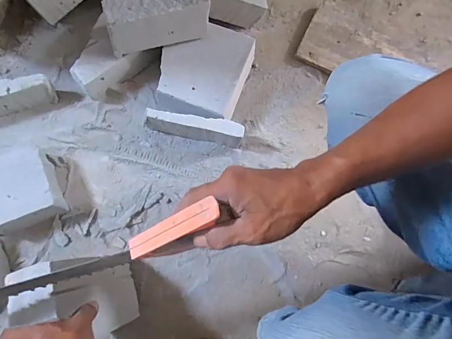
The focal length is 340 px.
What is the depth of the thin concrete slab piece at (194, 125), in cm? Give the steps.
Edge pixels: (145, 116), (243, 136)
Real size ≈ 20.5 cm
Apparent size = √((243 − 145)² + (136 − 116)²) = 100 px
Depth = focal length × real size / apparent size = 340 × 20.5 / 100 = 69.7 cm
